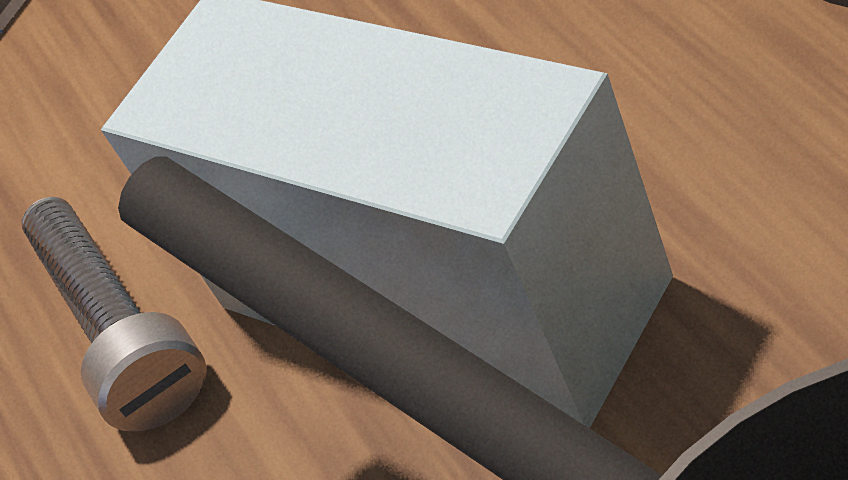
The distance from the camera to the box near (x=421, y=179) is 0.455 metres.
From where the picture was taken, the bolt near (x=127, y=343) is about 0.533 metres away.
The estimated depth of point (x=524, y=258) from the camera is 0.444 metres.
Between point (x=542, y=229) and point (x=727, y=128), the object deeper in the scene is point (x=727, y=128).
